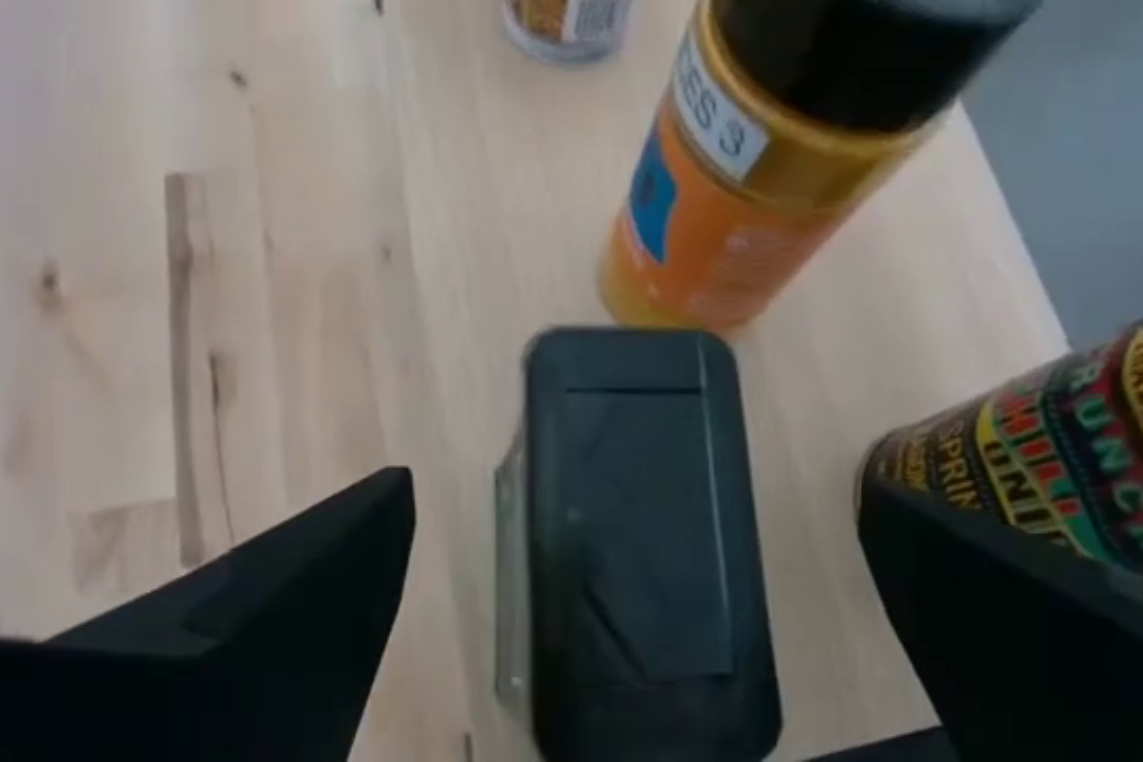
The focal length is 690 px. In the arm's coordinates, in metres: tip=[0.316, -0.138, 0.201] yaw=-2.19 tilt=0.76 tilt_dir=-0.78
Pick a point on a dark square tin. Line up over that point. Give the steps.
Dark square tin: at (636, 509)
Going straight down, the gripper lands at: (643, 503)
Error right in the picture ≈ -0.006 m
Error up in the picture ≈ -0.004 m
Picture right, in the arm's axes = (cos(yaw), sin(yaw)) = (cos(-2.19), sin(-2.19)) = (-0.580, -0.814)
Picture up, in the arm's axes = (-sin(yaw), cos(yaw)) = (0.814, -0.580)
Move = error right * picture right + error up * picture up = -0.006 * (-0.580, -0.814) + (-0.004) * (0.814, -0.580) = (0.000, 0.007) m
Goal = tip + move = (0.316, -0.138) + (0.000, 0.007) = (0.316, -0.131) m
Length of the move = sqrt(0.000^2 + 0.007^2) = 0.007 m
Lined up before the move (within 0.02 m)? 0.007 < 0.02, so yes
